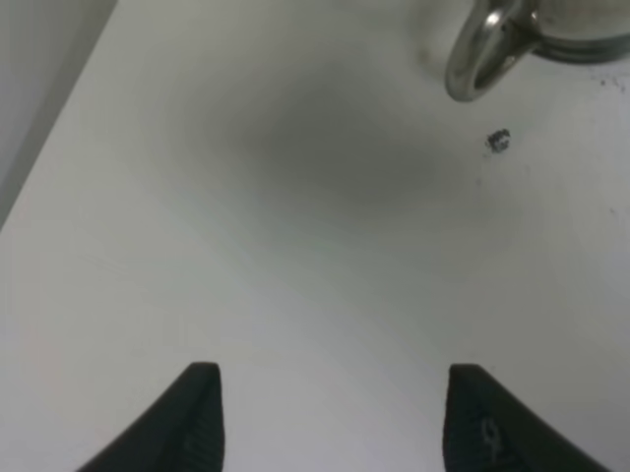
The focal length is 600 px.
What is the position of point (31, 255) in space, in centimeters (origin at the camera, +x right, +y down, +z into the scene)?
(-17.5, 1.0, 36.5)

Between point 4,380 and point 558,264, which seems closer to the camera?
point 558,264

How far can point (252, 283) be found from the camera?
0.306 metres

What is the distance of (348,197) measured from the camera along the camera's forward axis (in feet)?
0.924

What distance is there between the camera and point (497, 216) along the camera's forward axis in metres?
0.254

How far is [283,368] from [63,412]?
155 mm

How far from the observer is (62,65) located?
0.369 m

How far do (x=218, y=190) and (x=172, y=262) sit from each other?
0.159ft

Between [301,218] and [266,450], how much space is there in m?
0.121

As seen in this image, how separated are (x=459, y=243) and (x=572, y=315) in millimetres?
53

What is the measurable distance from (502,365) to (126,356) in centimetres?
20.7

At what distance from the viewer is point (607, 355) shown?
0.239 m

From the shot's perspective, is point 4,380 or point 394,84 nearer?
point 394,84

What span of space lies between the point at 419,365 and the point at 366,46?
0.483ft

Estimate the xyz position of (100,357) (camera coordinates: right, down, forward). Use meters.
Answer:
(-0.127, 0.069, 0.349)

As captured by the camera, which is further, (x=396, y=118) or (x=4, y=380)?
(x=4, y=380)

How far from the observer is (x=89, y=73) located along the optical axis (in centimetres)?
33.8

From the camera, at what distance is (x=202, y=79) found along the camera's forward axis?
30.9 cm

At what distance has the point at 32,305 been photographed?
0.367m

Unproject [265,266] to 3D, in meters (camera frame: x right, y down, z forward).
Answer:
(-0.028, 0.014, 0.302)

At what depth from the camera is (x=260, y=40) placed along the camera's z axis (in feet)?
0.968
